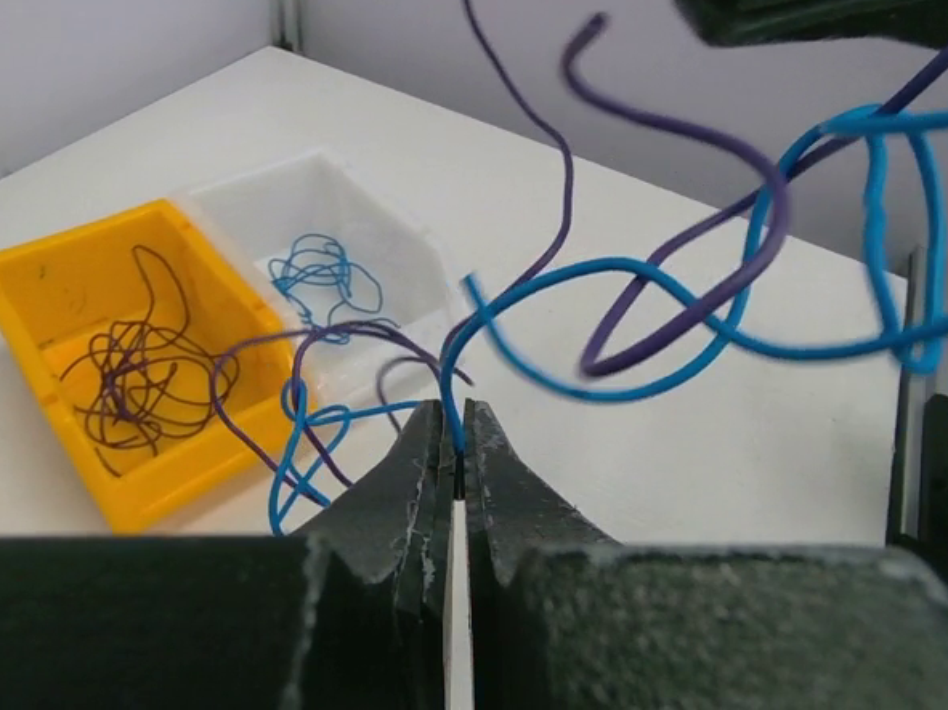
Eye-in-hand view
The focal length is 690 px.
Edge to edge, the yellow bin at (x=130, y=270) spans 12 cm.
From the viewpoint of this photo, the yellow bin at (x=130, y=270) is 44 cm away.
